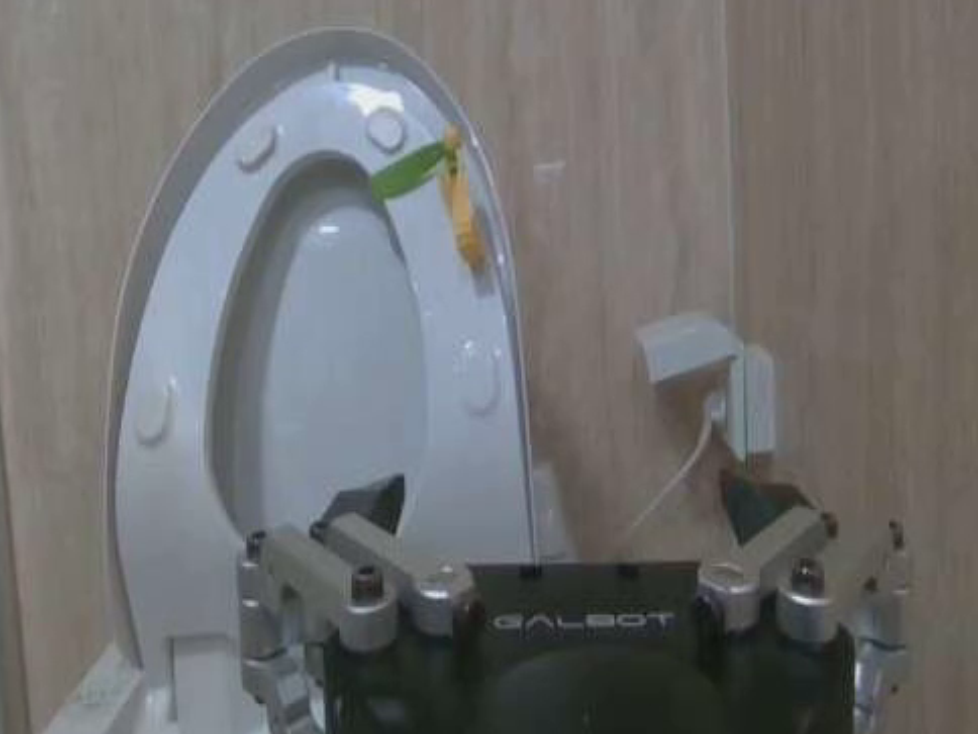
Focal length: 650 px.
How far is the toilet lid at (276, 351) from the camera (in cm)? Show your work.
Real size ≈ 37.2 cm
Endpoints: (111, 362), (518, 336)
Apparent size = √((518 − 111)² + (362 − 336)²) = 408 px
Depth = focal length × real size ÷ apparent size = 650 × 37.2 ÷ 408 = 59.3 cm
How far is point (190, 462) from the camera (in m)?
0.578
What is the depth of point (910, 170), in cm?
50.3
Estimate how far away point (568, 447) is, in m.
0.954
